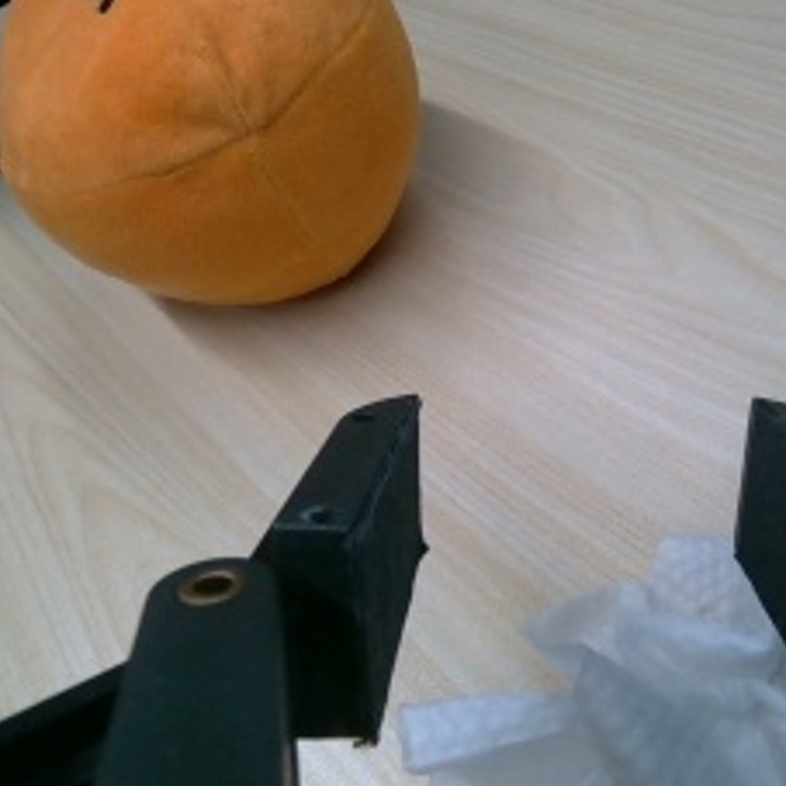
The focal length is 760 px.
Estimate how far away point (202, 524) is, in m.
0.205
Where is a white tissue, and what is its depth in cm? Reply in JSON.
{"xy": [683, 728], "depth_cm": 13.0}
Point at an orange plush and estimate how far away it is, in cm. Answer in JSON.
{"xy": [209, 98], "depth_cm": 18.6}
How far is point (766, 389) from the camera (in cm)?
19.3
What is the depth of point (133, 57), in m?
0.184
